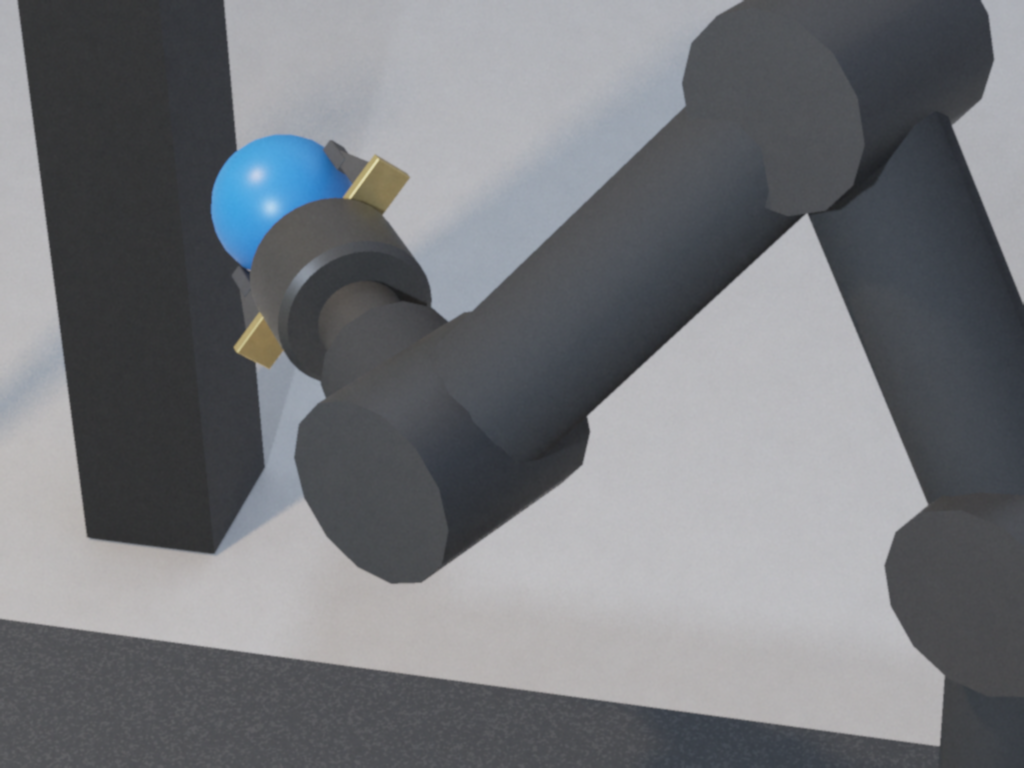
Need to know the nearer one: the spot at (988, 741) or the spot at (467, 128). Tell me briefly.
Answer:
The spot at (988, 741) is nearer.
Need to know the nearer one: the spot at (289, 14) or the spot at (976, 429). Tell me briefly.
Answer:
The spot at (976, 429) is nearer.
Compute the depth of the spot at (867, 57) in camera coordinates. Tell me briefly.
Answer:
Approximately 1083 mm.
